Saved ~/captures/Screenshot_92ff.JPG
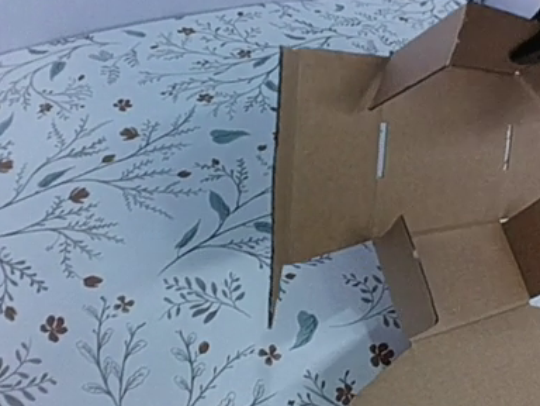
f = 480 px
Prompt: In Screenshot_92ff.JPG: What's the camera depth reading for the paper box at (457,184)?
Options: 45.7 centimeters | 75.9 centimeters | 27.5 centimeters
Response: 27.5 centimeters

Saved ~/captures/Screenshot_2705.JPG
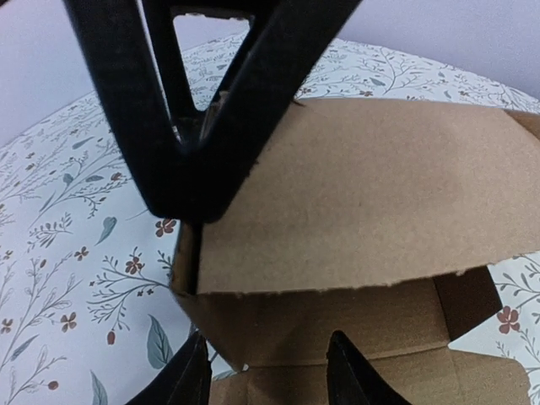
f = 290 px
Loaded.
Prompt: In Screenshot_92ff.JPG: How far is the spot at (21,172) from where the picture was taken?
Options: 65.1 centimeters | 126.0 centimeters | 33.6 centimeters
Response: 33.6 centimeters

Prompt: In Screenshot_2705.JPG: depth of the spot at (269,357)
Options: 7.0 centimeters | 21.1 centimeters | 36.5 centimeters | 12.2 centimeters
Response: 12.2 centimeters

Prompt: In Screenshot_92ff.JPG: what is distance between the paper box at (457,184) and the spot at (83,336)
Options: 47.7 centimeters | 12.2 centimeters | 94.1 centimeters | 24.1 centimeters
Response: 24.1 centimeters

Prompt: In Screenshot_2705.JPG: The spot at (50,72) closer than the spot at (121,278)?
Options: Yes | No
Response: No

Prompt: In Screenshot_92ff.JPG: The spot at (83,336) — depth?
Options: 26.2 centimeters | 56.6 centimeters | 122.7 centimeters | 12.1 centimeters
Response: 26.2 centimeters

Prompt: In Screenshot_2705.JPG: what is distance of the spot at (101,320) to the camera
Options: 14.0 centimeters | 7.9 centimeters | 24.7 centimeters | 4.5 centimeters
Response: 14.0 centimeters

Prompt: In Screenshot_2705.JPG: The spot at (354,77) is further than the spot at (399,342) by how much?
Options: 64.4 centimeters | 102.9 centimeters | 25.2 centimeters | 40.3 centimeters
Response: 25.2 centimeters

